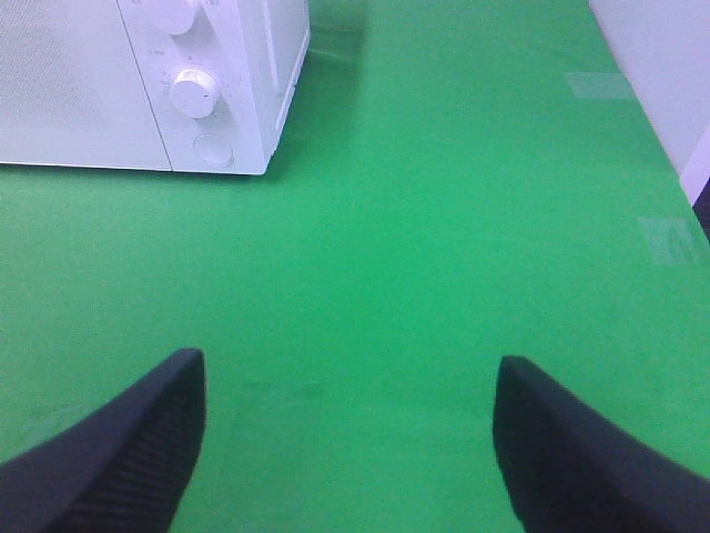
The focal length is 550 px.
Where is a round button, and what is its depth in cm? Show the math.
Location: (213, 149)
Opposite edges: (194, 149), (231, 149)
Size in the image = 231 - 194 = 37 px
Actual size ≈ 3.4 cm
Distance from the camera = focal length × actual size / size in the image = 550 × 3.4 / 37 = 50.5 cm
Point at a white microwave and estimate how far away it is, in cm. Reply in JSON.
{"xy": [179, 86], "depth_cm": 44.5}
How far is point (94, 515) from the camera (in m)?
0.067
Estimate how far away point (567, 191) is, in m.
0.527
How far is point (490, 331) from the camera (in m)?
0.421
